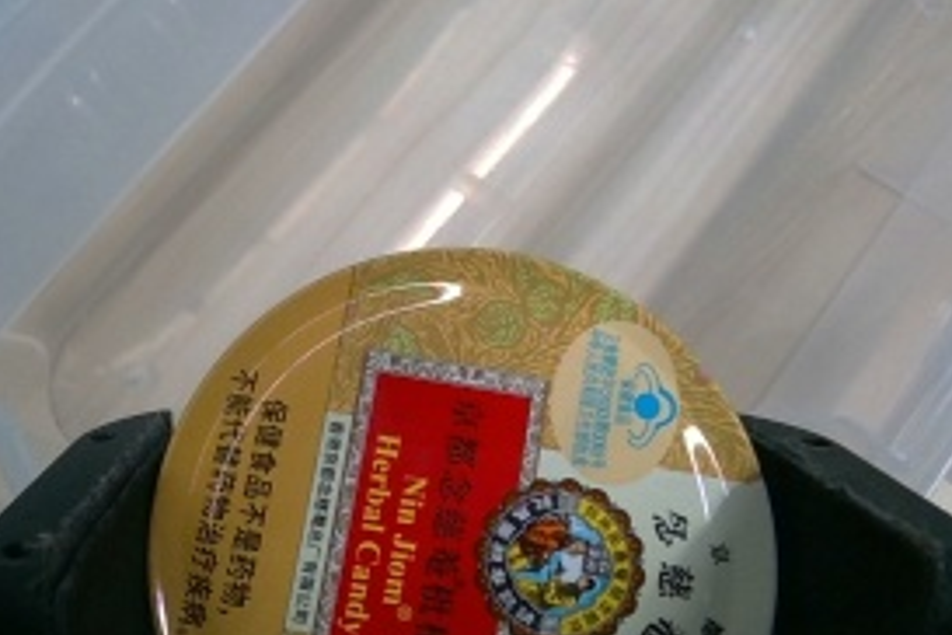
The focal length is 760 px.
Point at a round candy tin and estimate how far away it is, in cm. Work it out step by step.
Pixel: (465, 559)
Edge pixels: (155, 539), (772, 539)
Apparent size = 772 - 155 = 617 px
Actual size ≈ 6.6 cm
Depth = focal length × actual size / apparent size = 760 × 6.6 / 617 = 8.1 cm
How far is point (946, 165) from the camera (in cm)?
22.9
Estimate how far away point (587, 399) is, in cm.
8.1
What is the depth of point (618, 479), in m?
0.08
